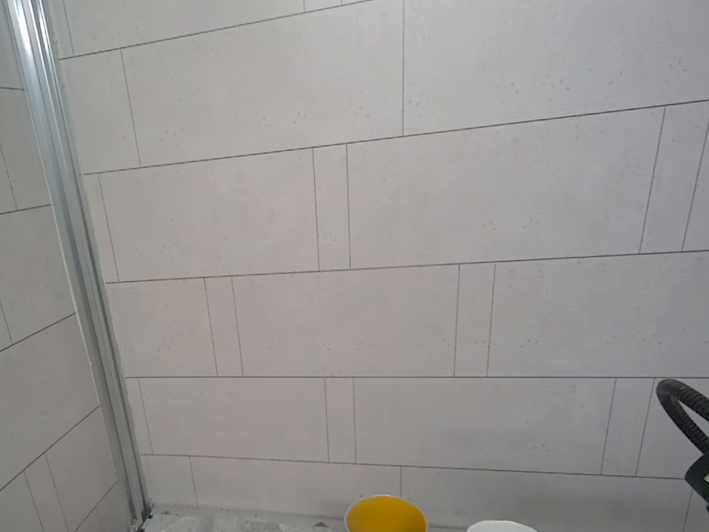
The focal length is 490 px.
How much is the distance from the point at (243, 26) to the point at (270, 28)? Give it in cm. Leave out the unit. 3
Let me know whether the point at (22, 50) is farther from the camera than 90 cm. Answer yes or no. No.
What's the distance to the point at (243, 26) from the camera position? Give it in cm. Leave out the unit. 56
